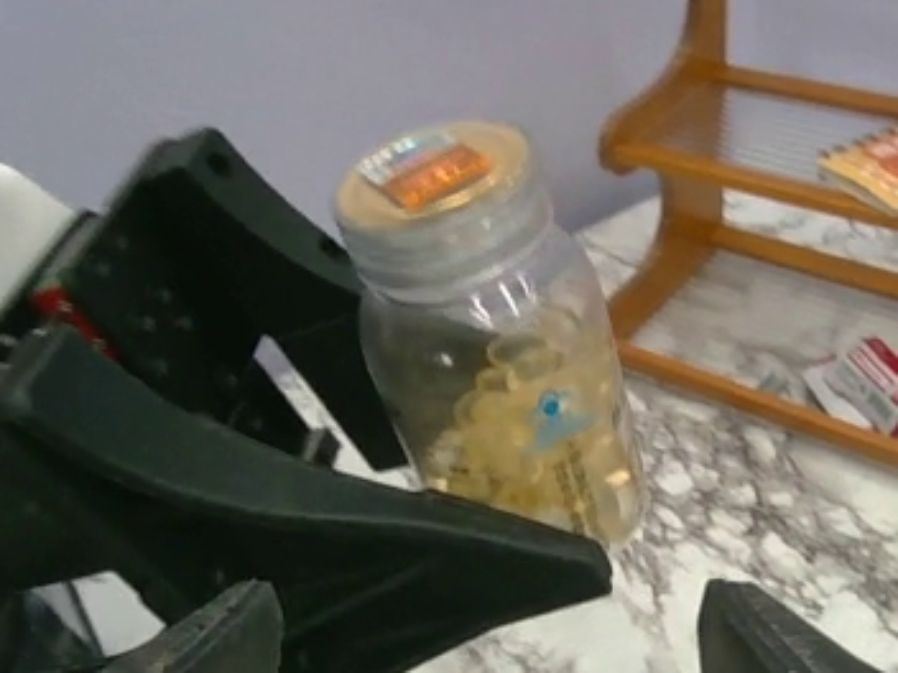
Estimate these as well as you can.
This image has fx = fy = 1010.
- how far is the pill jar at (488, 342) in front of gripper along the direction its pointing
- Still 0.054 m.
